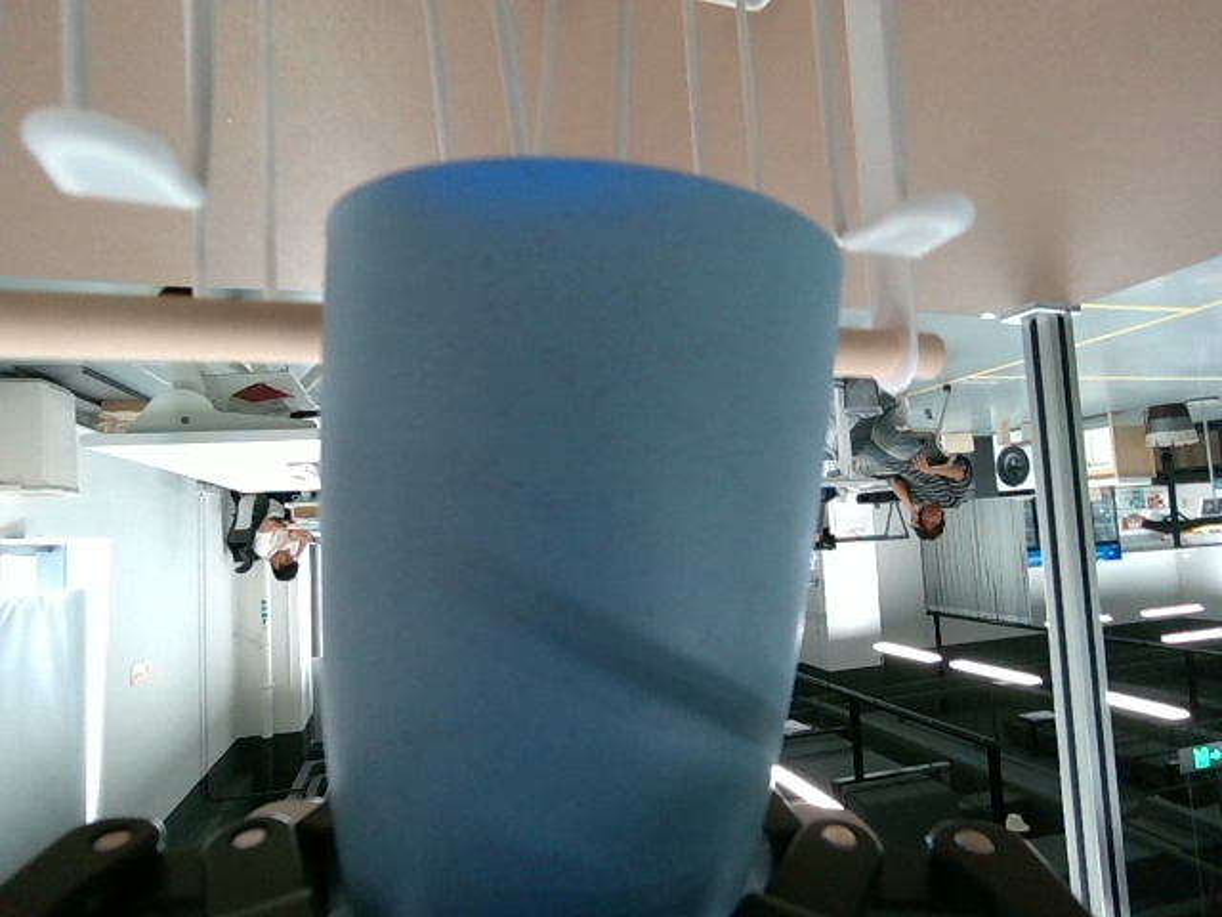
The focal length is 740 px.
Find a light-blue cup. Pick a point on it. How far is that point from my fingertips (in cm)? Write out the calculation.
Where the fingertips would meet: pixel (570, 746), depth ~ 16.4 cm
Light-blue cup: pixel (579, 352), depth ~ 8.0 cm
Ahead = object depth - fingertip depth = 8.0 - 16.4 = -8.4 cm
Right of the fingertips ~ 0.6 cm
Down from the fingertips ~ -7.5 cm
Total distance = sqrt(ahead**2 + right**2 + down**2) = sqrt((-8.4)**2 + 0.6**2 + (-7.5)**2) = 11.3 cm
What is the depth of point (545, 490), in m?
0.082
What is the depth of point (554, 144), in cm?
40.1
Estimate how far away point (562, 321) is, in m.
0.079
